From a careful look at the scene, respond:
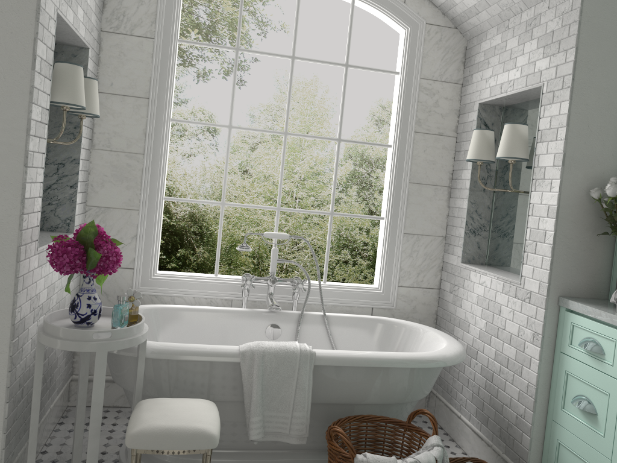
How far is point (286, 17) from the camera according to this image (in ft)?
28.4

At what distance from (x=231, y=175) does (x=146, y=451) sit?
22.3 feet

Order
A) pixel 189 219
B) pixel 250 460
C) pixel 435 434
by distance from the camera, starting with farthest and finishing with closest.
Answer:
pixel 189 219 > pixel 250 460 > pixel 435 434

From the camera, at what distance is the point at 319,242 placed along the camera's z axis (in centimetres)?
897

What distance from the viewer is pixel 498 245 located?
3.54 m

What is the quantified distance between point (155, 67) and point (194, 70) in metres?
5.21

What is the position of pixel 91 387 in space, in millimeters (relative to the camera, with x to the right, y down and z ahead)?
(-1421, 1166, 3493)

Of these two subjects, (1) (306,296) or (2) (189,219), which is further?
(2) (189,219)

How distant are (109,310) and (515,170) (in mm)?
2550

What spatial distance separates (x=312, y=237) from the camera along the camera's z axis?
29.4ft

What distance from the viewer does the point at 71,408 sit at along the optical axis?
3.45 metres

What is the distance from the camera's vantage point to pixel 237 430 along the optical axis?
2.73 m

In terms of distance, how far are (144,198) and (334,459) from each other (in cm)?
202

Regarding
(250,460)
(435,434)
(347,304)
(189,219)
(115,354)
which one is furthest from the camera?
(189,219)

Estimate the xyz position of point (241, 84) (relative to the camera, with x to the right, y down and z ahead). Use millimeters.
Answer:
(-1071, -2008, 8587)

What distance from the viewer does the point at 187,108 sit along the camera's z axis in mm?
8448

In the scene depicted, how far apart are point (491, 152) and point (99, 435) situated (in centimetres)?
267

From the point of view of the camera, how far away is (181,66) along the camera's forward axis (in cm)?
839

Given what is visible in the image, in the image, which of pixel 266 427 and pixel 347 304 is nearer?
pixel 266 427

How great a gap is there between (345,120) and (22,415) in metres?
7.17

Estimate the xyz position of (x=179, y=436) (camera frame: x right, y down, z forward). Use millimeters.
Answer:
(-492, 871, 2043)

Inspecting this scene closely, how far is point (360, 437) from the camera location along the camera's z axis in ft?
8.57

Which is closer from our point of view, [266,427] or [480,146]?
[266,427]
